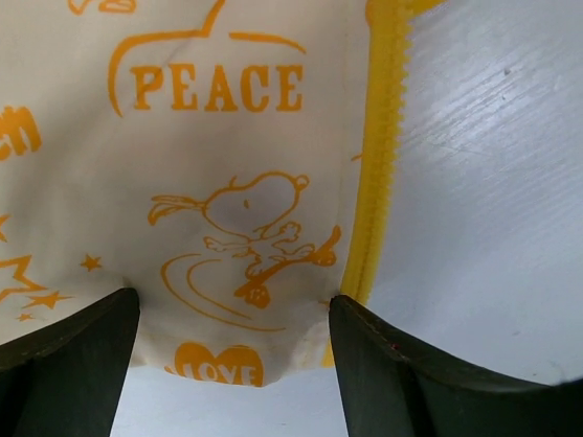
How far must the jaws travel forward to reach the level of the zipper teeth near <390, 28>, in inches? 1.3
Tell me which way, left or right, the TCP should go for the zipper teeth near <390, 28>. right
